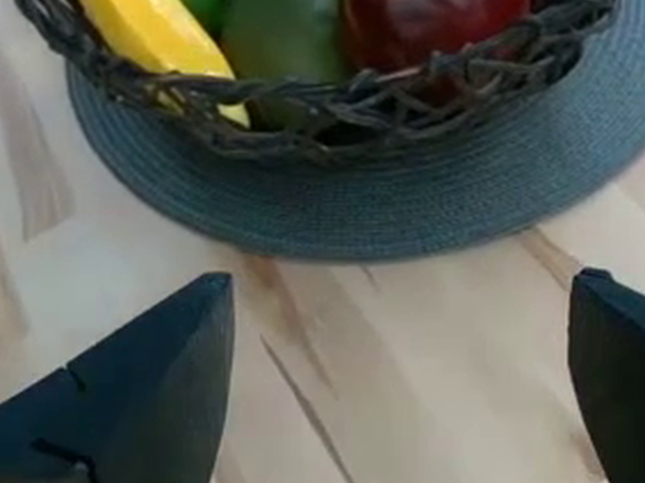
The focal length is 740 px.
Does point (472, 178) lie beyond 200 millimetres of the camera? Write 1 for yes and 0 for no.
1
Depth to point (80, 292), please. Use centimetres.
36.6 centimetres
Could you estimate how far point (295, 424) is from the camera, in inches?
12.2 inches
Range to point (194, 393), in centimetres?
8.7 centimetres
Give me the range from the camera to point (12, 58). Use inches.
18.6 inches
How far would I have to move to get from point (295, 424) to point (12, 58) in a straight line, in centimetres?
31.3 centimetres
